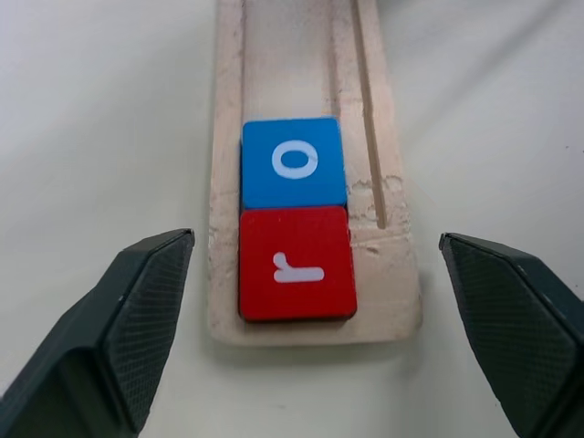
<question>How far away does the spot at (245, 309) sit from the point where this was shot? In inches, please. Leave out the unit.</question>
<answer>3.5</answer>
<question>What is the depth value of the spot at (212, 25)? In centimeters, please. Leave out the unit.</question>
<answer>14.9</answer>
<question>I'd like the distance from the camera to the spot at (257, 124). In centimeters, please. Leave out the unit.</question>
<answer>11.0</answer>
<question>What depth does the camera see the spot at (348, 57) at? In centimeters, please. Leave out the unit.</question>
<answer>13.2</answer>
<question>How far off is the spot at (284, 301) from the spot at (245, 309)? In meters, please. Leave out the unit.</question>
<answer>0.010</answer>
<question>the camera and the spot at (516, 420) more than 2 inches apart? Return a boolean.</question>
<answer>true</answer>
